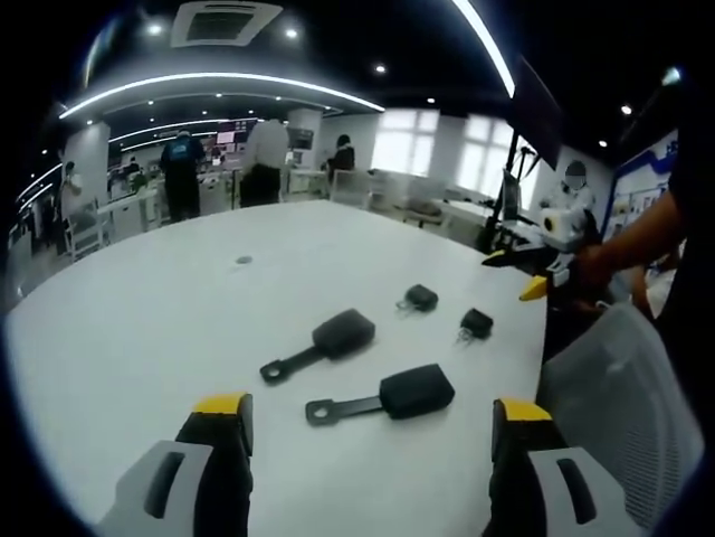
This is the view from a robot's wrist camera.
Q: I'd like the distance from the camera to point (266, 97). Roughly is fine.
A: 404 cm.
Q: how far away is point (455, 144) from the camera in this shot
Roughly is fine.
A: 432 cm.
Q: Point (325, 123) and point (241, 274): which of them is farther from the lens?
A: Point (325, 123).
Q: Tell me the distance from the viewpoint to point (451, 171). Roughly is fine.
A: 457 cm.
Q: How far does the camera sit from point (306, 162)? Roughly is fine.
A: 555 cm.
Q: From where this photo was taken, how far away is point (292, 91)? Roughly is fine.
A: 400 cm.
